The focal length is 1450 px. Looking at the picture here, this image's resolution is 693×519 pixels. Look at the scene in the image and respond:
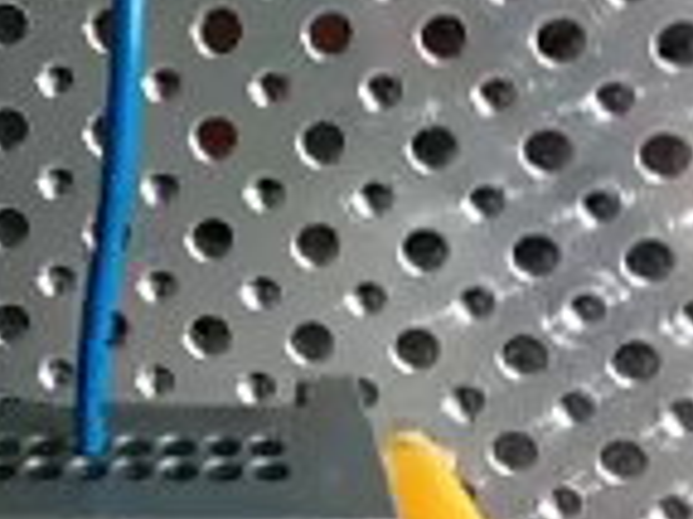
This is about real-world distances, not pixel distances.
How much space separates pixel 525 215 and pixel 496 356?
2.8 cm

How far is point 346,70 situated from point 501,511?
0.307ft

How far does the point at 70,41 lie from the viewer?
266 mm

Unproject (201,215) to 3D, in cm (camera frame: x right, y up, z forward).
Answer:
(-2.7, 0.8, 27.7)

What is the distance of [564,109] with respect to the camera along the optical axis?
0.271 meters

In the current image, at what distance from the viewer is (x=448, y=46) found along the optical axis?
0.271 meters

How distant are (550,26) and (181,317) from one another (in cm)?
8.7

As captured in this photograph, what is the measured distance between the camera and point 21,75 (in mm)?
268

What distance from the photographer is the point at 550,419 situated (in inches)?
11.43

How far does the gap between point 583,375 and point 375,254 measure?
0.046 metres

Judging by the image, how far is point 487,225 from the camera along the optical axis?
278 millimetres

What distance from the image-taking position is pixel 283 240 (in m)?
0.279

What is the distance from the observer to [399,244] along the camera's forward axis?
0.915 feet

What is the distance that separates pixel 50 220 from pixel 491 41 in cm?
8.8

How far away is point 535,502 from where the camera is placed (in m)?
0.296

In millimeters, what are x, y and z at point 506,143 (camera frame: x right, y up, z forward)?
(29, 21, 273)

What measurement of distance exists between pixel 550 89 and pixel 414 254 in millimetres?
40

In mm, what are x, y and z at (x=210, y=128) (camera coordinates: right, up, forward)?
(-26, 25, 277)
